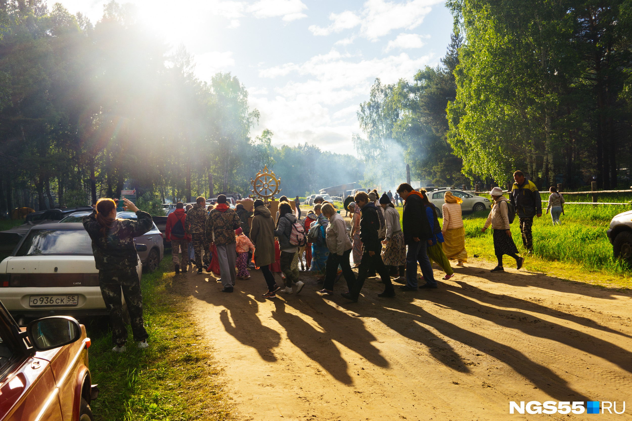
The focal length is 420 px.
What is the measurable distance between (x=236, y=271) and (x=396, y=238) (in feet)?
14.1

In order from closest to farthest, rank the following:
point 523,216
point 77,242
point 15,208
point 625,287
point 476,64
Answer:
point 77,242
point 625,287
point 523,216
point 476,64
point 15,208

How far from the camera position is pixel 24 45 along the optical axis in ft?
74.8

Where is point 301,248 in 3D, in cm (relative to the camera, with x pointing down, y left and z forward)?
(100, 37, 1098)

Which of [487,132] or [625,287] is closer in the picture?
[625,287]

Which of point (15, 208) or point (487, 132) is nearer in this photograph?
point (487, 132)

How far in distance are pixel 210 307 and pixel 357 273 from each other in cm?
380

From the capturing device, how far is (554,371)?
406 centimetres

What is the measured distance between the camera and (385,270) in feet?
24.2

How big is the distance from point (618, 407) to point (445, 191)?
74.0 feet

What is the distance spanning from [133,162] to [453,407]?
97.0 ft

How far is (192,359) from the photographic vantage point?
4883 millimetres

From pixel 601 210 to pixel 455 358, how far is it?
1411cm

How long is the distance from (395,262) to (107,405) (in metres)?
6.03

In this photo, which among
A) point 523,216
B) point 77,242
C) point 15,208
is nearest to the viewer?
point 77,242

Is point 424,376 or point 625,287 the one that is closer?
point 424,376

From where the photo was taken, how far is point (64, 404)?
6.82 feet

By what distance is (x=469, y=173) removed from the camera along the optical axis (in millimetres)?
32281

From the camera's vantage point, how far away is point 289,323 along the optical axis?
6246mm

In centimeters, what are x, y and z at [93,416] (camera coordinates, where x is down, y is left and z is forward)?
(160, 172, 326)

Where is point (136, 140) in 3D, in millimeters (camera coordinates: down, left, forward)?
(-4933, 12590, 29562)

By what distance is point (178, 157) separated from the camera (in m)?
35.3

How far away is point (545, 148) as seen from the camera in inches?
922
